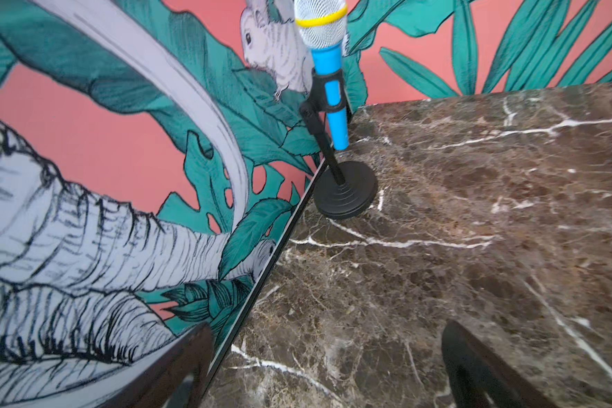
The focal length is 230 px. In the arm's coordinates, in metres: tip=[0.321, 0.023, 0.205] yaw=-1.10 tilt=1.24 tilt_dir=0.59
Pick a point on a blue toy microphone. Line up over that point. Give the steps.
Blue toy microphone: at (328, 90)
Going straight down, the gripper lands at: (392, 390)
Error right in the picture ~ 0.000 m
Error up in the picture ~ 0.238 m
Picture right, in the arm's axes = (cos(yaw), sin(yaw)) = (cos(-1.10), sin(-1.10)) = (0.454, -0.891)
Picture up, in the arm's axes = (-sin(yaw), cos(yaw)) = (0.891, 0.454)
Move = error right * picture right + error up * picture up = 0.000 * (0.454, -0.891) + 0.238 * (0.891, 0.454) = (0.212, 0.108) m
New position = tip + move = (0.321, 0.023) + (0.212, 0.108) = (0.533, 0.131) m
Distance to move = sqrt(0.212**2 + 0.108**2) = 0.238 m
Lined up already (within 0.02 m)? 0.238 >= 0.02, so no
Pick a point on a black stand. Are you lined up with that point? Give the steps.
Black stand: at (344, 191)
Going straight down, the gripper lands at: (392, 390)
Error right in the picture ~ -0.026 m
Error up in the picture ~ 0.240 m
Picture right, in the arm's axes = (cos(yaw), sin(yaw)) = (cos(-1.10), sin(-1.10)) = (0.454, -0.891)
Picture up, in the arm's axes = (-sin(yaw), cos(yaw)) = (0.891, 0.454)
Move = error right * picture right + error up * picture up = -0.026 * (0.454, -0.891) + 0.240 * (0.891, 0.454) = (0.202, 0.132) m
New position = tip + move = (0.321, 0.023) + (0.202, 0.132) = (0.523, 0.155) m
Distance to move = sqrt(0.202**2 + 0.132**2) = 0.241 m
Lined up (within 0.02 m)? 0.241 >= 0.02, so no
